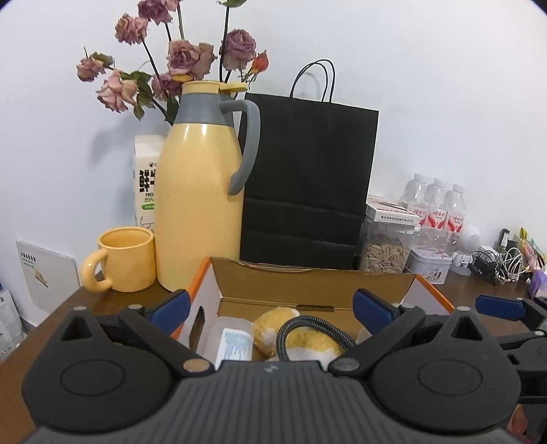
Question: Tell me how far into the scene the black paper bag near 308,178 sits, measured from the camera. Use a full sentence.
Answer: Along the camera's viewing axis, the black paper bag near 308,178 is 45.8 centimetres out.

Question: How far away from the viewer does the yellow mug near 123,260 sit? Use a full sentence.
Answer: The camera is separated from the yellow mug near 123,260 by 32.3 centimetres.

Question: What's the range from the camera to the yellow thermos near 202,191? Use a full sentence.
Answer: The distance from the camera to the yellow thermos near 202,191 is 32.2 centimetres.

Question: Please tell me whether the open cardboard box near 318,283 or the spot at pixel 401,242 is farther from the camera. Use a full sentence.
Answer: Comparing the spot at pixel 401,242 and the open cardboard box near 318,283, the more distant object is the spot at pixel 401,242.

Question: Depth of the seed jar near 386,249 from the viewer? Use a full sentence.
Answer: From the lens, the seed jar near 386,249 is about 46.7 centimetres away.

Question: I want to know how far the spot at pixel 307,300 is from the camera. Use a full sentence.
Answer: In camera coordinates, the spot at pixel 307,300 has a depth of 36.8 centimetres.

